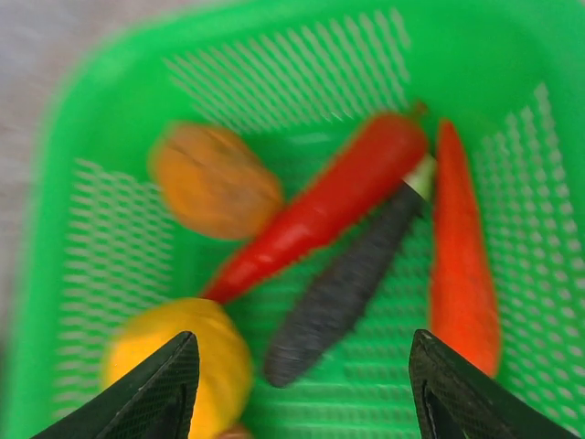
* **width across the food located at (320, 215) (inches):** 1.3
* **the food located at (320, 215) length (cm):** 14.4
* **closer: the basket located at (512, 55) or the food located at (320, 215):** basket
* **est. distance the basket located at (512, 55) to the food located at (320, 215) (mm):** 119
